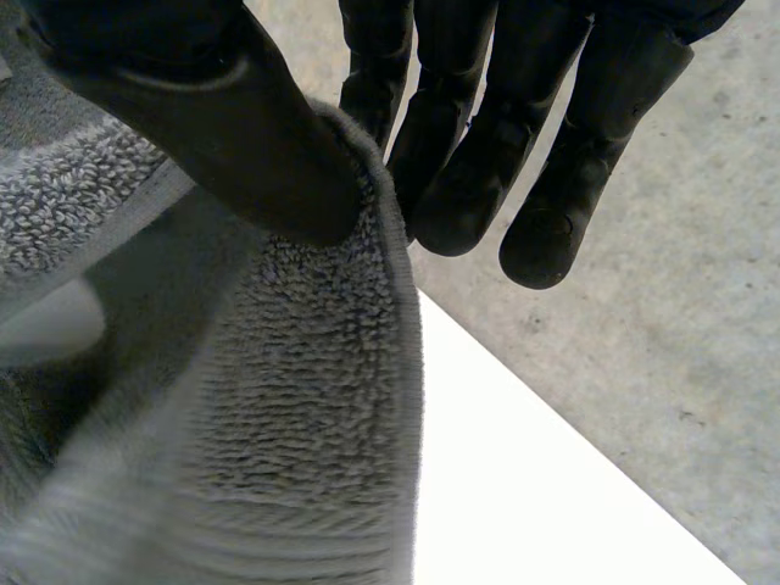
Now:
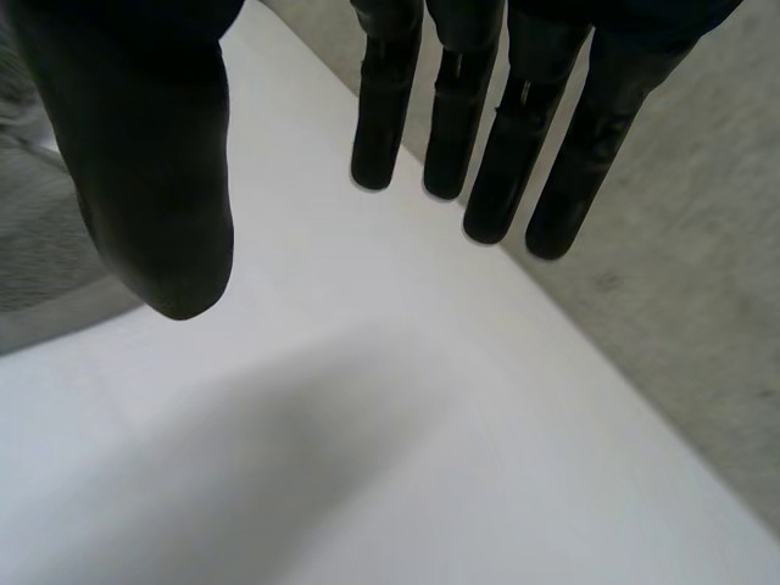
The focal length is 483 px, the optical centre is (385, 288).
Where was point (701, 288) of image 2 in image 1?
[615, 322]
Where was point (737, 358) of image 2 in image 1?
[656, 385]
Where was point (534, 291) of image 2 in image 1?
[467, 340]
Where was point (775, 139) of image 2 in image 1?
[653, 187]
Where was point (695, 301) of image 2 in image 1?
[612, 335]
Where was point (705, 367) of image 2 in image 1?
[630, 396]
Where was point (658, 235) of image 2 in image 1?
[572, 277]
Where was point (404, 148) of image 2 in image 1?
hidden
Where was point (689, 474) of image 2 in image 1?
[630, 502]
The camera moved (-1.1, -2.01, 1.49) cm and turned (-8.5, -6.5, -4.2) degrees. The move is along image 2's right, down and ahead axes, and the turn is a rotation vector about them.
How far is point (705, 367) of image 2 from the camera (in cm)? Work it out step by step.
Same point in image 1: (630, 396)
Lens distortion: small
Corrected for the turn = (630, 396) rotated by (8.5, 6.5, 4.2) degrees = (689, 348)
Parallax in y = 348 - 367 = -19 px
Pixels from centre = 348 - 288 = 60 px
Depth = (focal length · move down - pixels from centre · move ahead) / parallax = (483 · (-2.01) - 60 · 1.49) / (-19) = (-970.83 - 89.4) / (-19) = -1060.23 / (-19) = 55.8 cm
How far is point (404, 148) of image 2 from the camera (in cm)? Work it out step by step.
Same point in image 1: hidden, so can't triangulate
Depth ≈ 73.3 cm
